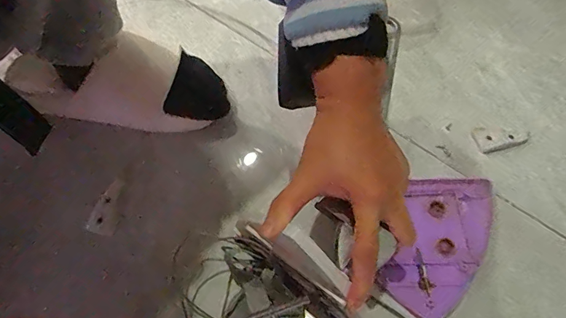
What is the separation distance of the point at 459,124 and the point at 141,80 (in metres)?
0.366

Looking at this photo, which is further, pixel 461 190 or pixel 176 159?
pixel 176 159

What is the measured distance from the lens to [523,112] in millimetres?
471

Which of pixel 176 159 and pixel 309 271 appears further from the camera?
pixel 176 159

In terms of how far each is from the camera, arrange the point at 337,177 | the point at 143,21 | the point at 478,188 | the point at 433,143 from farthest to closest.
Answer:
the point at 143,21
the point at 433,143
the point at 478,188
the point at 337,177

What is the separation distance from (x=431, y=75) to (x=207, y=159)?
29.2 cm

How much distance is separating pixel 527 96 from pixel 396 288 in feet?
0.974

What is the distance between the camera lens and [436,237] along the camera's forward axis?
38.8 cm

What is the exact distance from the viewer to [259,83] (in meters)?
0.520

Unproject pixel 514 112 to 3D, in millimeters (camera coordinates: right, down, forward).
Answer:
(269, -54, 471)

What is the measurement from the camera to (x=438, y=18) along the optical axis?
54.5cm

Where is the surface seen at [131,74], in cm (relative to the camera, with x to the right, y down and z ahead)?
(-16.9, -9.5, 45.4)

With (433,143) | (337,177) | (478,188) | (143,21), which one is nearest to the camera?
(337,177)

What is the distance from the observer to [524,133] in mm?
451

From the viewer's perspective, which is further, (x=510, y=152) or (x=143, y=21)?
(x=143, y=21)

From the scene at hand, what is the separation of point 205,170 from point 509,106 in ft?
1.195

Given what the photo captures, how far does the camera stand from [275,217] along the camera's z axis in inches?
10.76

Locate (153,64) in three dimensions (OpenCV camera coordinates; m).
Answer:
(-0.146, -0.107, 0.458)

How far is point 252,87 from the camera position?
0.515m

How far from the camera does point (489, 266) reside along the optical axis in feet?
1.237

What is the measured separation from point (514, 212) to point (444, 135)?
10.9cm

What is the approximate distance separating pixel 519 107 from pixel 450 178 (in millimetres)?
142

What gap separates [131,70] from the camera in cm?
45.4
